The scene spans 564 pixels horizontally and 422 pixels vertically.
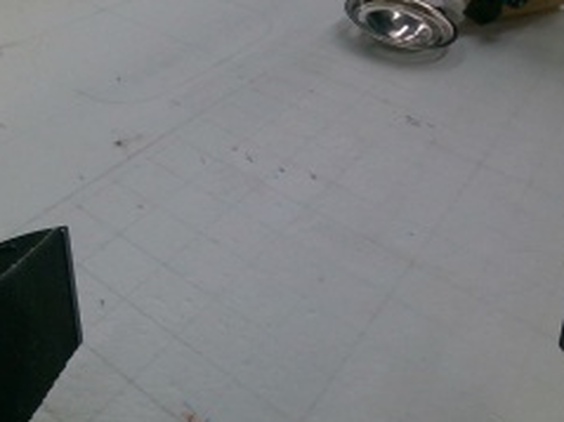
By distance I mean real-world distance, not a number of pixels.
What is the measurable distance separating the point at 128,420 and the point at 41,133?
5.81 inches

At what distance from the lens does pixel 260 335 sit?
166 mm

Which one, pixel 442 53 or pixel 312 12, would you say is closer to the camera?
pixel 442 53

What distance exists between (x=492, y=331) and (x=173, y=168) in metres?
0.141

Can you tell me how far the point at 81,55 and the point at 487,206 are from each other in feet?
0.751

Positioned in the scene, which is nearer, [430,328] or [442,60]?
[430,328]

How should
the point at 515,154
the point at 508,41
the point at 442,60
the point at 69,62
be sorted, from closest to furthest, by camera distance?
1. the point at 515,154
2. the point at 69,62
3. the point at 442,60
4. the point at 508,41

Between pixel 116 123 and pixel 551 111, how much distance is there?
0.235m

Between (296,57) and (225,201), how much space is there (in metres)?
0.136

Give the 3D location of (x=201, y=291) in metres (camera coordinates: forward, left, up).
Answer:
(0.177, 0.028, -0.028)

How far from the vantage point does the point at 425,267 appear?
0.195 m

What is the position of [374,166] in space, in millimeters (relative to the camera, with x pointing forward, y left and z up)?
(239, -42, 21)

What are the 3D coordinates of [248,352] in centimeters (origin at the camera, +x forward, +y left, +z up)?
(16.1, 1.1, -4.5)

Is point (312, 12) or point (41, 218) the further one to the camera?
point (312, 12)

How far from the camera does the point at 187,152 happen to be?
0.761ft

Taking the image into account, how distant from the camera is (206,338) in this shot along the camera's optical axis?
6.42 inches

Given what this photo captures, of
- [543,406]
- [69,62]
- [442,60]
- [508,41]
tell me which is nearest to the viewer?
[543,406]

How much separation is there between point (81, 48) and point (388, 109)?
0.583 feet

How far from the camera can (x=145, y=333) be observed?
0.531 feet

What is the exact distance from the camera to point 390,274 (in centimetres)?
19.1

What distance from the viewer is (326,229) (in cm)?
20.5

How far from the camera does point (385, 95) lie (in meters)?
0.287

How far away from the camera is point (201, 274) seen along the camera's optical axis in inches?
7.15
